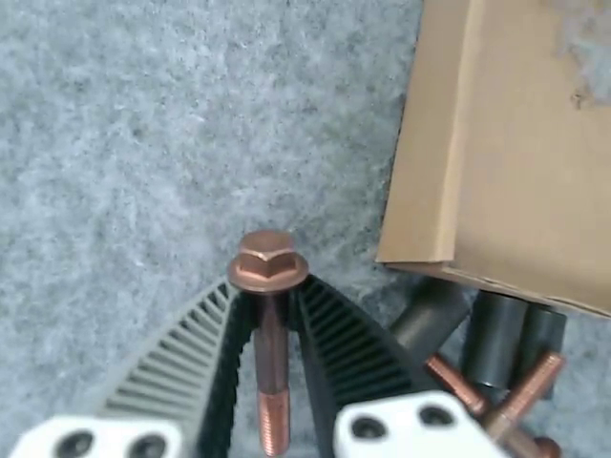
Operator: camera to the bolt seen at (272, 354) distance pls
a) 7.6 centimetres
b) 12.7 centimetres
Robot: b
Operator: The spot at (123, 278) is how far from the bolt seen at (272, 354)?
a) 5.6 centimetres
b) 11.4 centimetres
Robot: a
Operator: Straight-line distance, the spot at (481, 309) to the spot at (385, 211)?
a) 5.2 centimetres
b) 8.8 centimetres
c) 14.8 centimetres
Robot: a
